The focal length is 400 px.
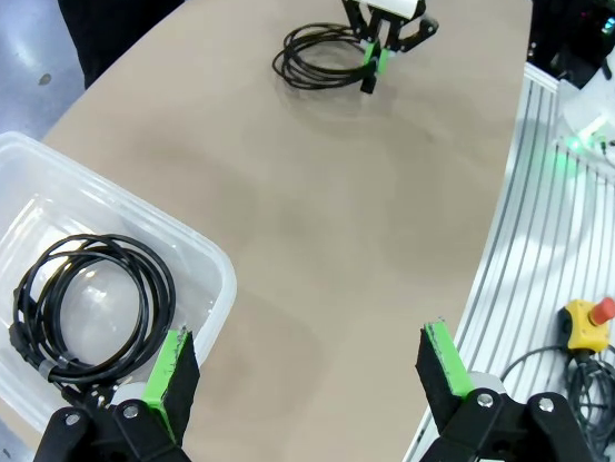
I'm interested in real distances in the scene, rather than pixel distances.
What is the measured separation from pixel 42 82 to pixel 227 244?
1904 mm

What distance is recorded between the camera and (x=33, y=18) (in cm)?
185.3

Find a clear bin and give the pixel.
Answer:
(122, 200)

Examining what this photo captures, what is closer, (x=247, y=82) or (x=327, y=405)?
(x=327, y=405)

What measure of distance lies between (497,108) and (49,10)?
2.613m

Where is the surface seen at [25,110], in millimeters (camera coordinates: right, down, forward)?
(-1388, -581, 1568)

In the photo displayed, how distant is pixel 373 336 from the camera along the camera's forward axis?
16.33 inches

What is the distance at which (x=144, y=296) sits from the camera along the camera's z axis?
365 millimetres

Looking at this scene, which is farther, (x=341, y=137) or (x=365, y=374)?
(x=341, y=137)

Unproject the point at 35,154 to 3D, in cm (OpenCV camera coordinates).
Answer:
(-28.4, -7.9, 34.7)

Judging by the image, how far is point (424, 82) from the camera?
0.576 metres

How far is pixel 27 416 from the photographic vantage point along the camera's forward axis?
0.780ft

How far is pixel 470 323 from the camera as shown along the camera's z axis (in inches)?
22.75

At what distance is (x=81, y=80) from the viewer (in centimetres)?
165.7

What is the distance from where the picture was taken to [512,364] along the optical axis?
554 millimetres

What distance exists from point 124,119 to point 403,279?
42.1cm

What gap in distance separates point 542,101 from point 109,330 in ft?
3.157

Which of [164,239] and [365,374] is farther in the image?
[365,374]
